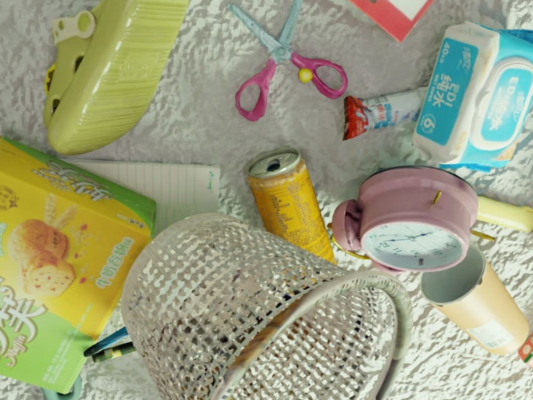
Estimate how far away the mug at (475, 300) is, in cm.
70.4
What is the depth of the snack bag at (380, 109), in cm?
61.7
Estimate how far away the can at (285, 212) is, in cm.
63.7
